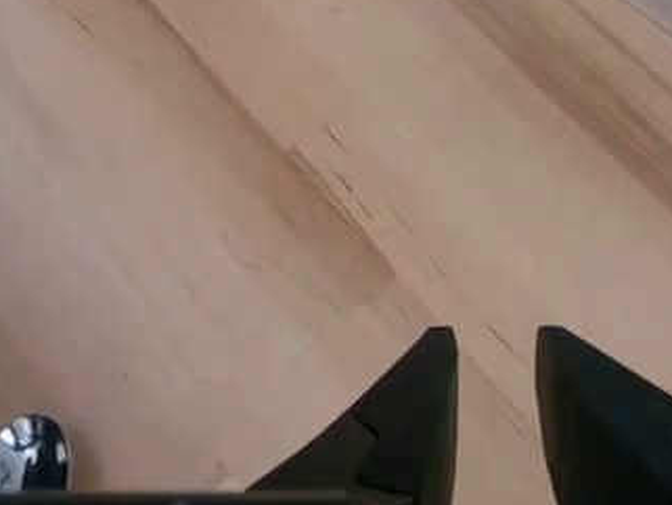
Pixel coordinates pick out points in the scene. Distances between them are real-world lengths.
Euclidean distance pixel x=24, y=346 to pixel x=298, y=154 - 0.126 m
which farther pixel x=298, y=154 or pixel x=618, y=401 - Pixel x=298, y=154
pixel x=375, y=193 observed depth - 0.287 m
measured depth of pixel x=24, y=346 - 0.268 m
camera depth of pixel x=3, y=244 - 0.285 m
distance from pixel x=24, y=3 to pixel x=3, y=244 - 0.122 m
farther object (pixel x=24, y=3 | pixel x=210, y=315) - Pixel x=24, y=3
